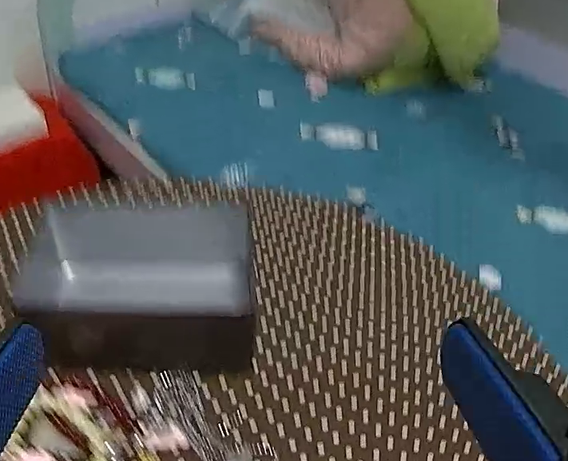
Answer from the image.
Comparing the teal patterned sheet @ (443, 144) with the spot at pixel (350, 435), the object at greater depth is the teal patterned sheet @ (443, 144).
The camera sees the spot at pixel (310, 35) at a depth of 128.5 cm.
In camera coordinates, the spot at pixel (554, 278) has a depth of 76.6 cm.
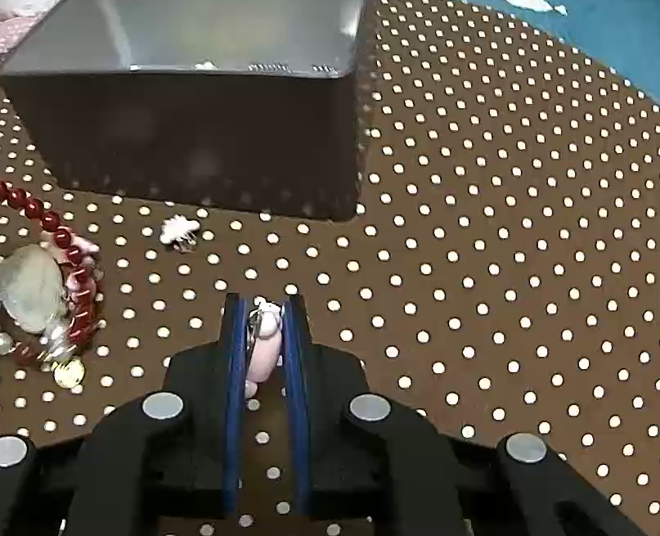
Comparing the small pink charm @ (264, 345) with the small white earring @ (177, 229), the object at greater depth is the small white earring.
The camera sees the box @ (195, 141) at a depth of 16.9 cm.
In camera coordinates, the brown white-dotted cloth @ (547, 266) has a depth of 17.9 cm.
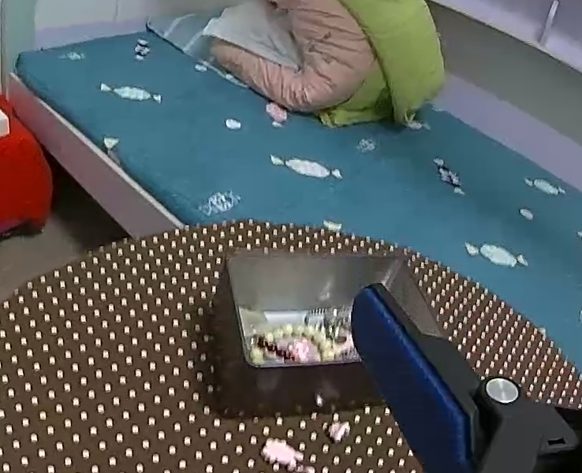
Comparing the spot at pixel (65, 79) with the tin @ (305, 333), the object at greater depth is the spot at pixel (65, 79).
The camera sees the spot at pixel (395, 455) at a depth of 31.3 cm.
In camera coordinates, the spot at pixel (523, 39) has a depth of 132.8 cm.
